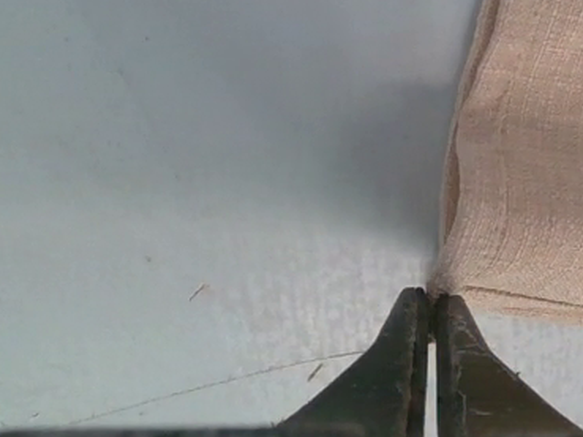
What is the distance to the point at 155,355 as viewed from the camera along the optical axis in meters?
0.173

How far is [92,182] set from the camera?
151 millimetres

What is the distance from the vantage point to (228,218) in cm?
15.7

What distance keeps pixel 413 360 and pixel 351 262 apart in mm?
63

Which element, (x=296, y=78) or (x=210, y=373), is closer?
(x=296, y=78)

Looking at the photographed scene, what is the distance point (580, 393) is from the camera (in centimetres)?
18.9

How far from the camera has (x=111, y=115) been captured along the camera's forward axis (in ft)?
0.475

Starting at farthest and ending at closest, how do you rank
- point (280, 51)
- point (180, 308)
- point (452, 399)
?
1. point (180, 308)
2. point (280, 51)
3. point (452, 399)

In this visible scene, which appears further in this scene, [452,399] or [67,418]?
[67,418]

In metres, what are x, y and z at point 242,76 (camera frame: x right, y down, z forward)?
(-0.009, -0.029, 0.142)

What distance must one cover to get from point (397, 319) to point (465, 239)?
3.6cm

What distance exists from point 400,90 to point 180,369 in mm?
87

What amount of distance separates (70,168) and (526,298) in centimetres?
10.9

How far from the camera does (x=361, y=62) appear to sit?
14.1 centimetres

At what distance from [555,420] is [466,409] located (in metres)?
0.011

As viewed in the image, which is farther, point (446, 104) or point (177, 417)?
point (177, 417)

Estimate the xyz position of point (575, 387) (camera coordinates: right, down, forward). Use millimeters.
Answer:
(83, 50, 188)

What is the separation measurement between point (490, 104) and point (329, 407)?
0.088 m

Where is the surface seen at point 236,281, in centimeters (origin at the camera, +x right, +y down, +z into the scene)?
(-1.2, 1.5, 16.4)

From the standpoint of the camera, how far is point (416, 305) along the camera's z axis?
131mm

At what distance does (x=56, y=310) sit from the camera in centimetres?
16.5

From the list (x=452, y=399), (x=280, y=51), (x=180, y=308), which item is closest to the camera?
(x=452, y=399)

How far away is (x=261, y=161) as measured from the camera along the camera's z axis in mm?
151
